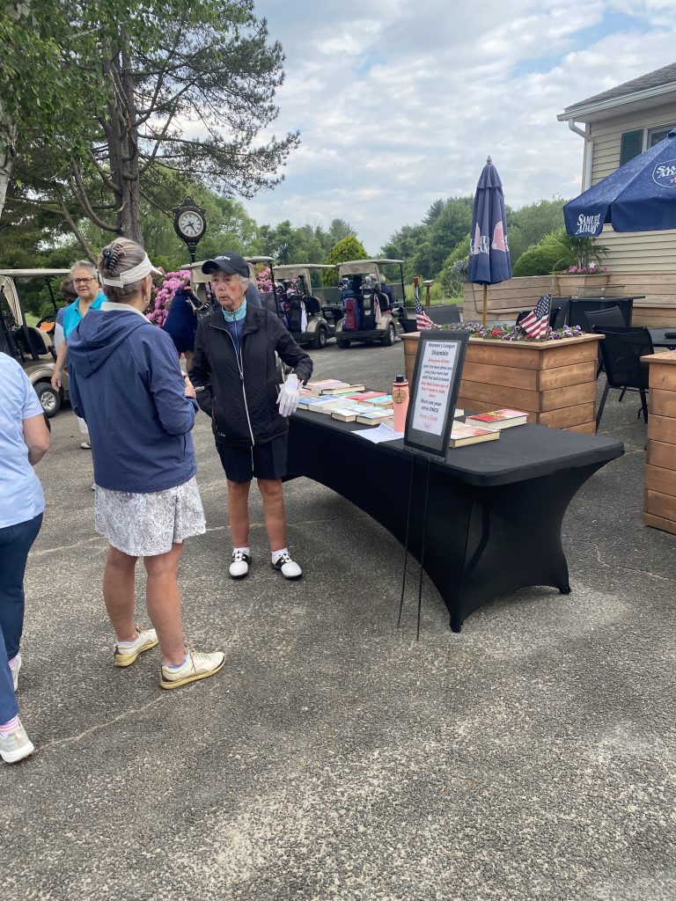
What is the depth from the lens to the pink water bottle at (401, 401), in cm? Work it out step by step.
Edge pixels: (400, 375), (400, 433)
True size across the view ≈ 32.2 cm
Apparent size = 433 − 375 = 58 px
Focal length ≈ 630 px
Depth = focal length × true size ÷ apparent size = 630 × 32.2 ÷ 58 = 349.8 cm
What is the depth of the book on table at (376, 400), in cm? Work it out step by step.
Edge pixels: (359, 402), (392, 402)
True size across the view ≈ 22.3 cm
Apparent size = 392 − 359 = 33 px
Depth = focal length × true size ÷ apparent size = 630 × 22.3 ÷ 33 = 425.7 cm
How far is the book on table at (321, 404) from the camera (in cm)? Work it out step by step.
Edge pixels: (298, 406), (337, 404)
True size across the view ≈ 27.1 cm
Apparent size = √((337 − 298)² + (406 − 404)²) = 39 px
Depth = focal length × true size ÷ apparent size = 630 × 27.1 ÷ 39 = 437.8 cm
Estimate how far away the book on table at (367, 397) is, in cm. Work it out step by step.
Edge pixels: (348, 399), (386, 393)
True size across the view ≈ 27.1 cm
Apparent size = √((386 − 348)² + (399 − 393)²) = 38 px
Depth = focal length × true size ÷ apparent size = 630 × 27.1 ÷ 38 = 449.3 cm
